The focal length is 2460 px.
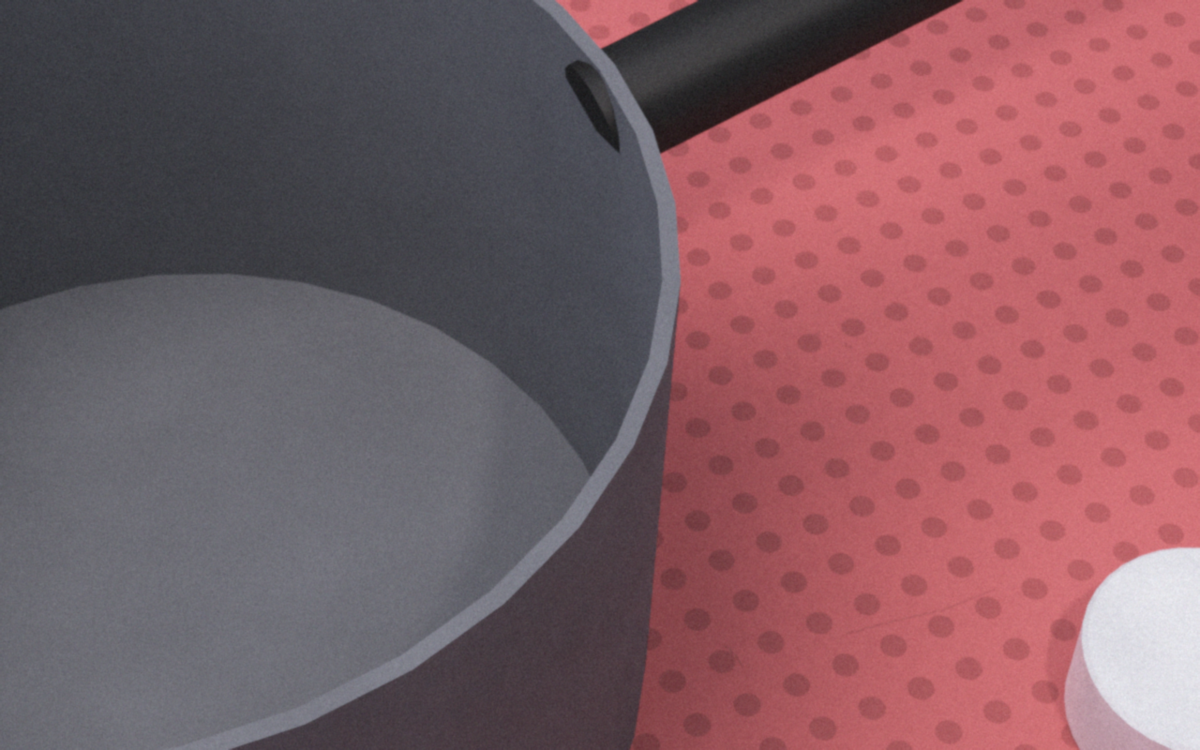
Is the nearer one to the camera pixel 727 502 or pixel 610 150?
pixel 610 150

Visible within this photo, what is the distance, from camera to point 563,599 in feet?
1.246

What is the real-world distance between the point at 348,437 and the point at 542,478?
0.042 m

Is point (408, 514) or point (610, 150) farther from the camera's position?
point (408, 514)

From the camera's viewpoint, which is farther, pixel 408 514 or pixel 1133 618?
pixel 408 514

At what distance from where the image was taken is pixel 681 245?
560 mm

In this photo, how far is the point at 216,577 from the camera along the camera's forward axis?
0.497 m

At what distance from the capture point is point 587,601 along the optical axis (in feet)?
1.283

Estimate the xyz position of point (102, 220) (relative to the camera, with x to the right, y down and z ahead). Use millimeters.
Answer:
(-107, -33, 532)

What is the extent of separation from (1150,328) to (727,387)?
0.315ft

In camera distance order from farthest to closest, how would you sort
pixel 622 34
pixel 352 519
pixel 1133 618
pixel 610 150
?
pixel 622 34 > pixel 352 519 > pixel 1133 618 > pixel 610 150

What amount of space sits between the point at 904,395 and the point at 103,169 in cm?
17.8

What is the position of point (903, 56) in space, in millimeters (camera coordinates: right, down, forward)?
(74, -78, 600)

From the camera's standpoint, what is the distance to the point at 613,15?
1.997ft

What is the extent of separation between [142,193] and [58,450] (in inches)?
2.29

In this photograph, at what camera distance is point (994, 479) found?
519 millimetres

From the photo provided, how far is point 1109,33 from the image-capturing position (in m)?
0.606

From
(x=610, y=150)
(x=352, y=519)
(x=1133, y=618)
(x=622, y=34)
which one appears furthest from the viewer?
(x=622, y=34)

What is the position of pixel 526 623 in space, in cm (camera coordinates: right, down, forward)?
(-1.1, 3.8, 37.2)

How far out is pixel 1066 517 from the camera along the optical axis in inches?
20.20

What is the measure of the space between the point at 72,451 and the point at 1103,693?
0.217 m

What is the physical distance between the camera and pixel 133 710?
0.477 m

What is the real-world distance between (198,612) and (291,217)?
0.092 m
